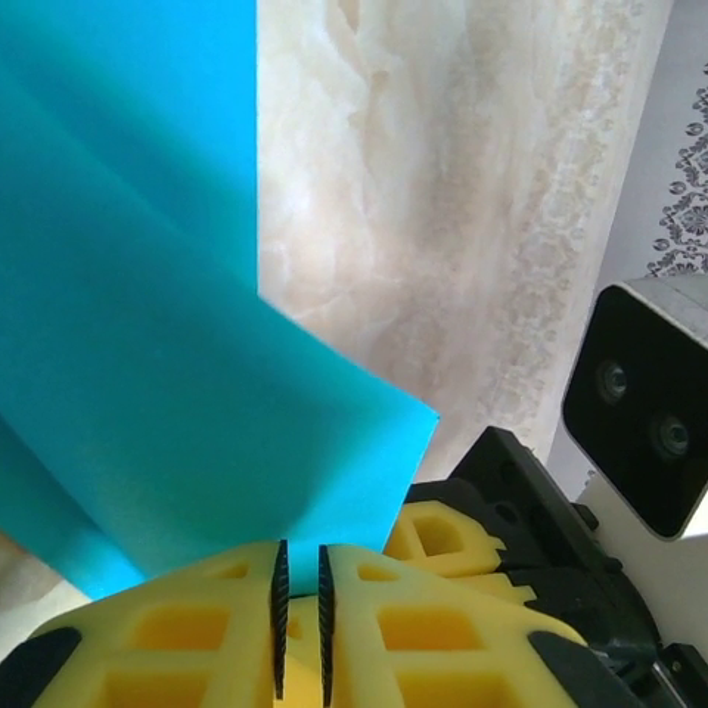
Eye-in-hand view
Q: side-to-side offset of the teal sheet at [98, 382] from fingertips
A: Left: 2.7 cm
